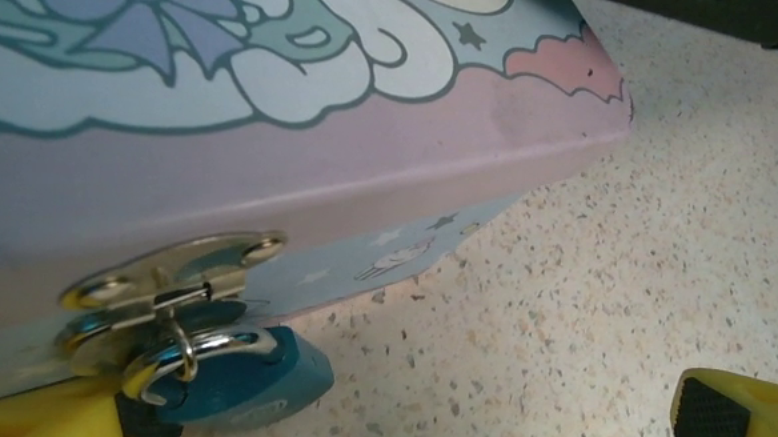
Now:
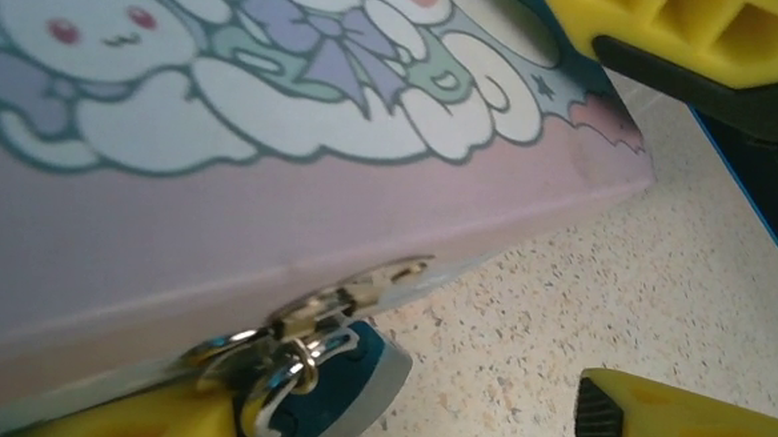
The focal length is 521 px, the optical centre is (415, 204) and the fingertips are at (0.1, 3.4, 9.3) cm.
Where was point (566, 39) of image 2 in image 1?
out of view
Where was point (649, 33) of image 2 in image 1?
out of view
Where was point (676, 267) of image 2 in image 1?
[731, 184]
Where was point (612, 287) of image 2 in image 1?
[655, 212]
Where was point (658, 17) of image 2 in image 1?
out of view
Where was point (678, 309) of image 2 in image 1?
[735, 228]
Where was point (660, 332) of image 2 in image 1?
[712, 253]
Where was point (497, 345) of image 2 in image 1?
[527, 281]
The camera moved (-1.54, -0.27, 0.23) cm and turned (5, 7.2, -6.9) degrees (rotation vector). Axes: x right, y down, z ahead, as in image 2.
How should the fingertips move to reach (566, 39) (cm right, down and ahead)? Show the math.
In image 1: out of view, so can't triangulate
Depth by eye ≈ 10.6 cm
Right of the camera = (x - centre x) · depth / focal length = (566 - 415) · 10.6 / 521 = 3.1 cm
Down from the camera = (y - centre y) · depth / focal length = (39 - 204) · 10.6 / 521 = -3.4 cm
Offset = (right, down, depth) - fingertips = (3.1, -3.4, 10.6) - (0.1, 3.4, 9.3) = (3.0, -6.8, 1.3) cm
Between the fingers? no
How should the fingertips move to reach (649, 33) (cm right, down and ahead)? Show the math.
In image 1: out of view, so can't triangulate
Depth by eye ≈ 8.4 cm
Right of the camera = (x - centre x) · depth / focal length = (649 - 415) · 8.4 / 521 = 3.8 cm
Down from the camera = (y - centre y) · depth / focal length = (33 - 204) · 8.4 / 521 = -2.8 cm
Offset = (right, down, depth) - fingertips = (3.8, -2.8, 8.4) - (0.1, 3.4, 9.3) = (3.7, -6.2, -0.9) cm
Between the fingers? no
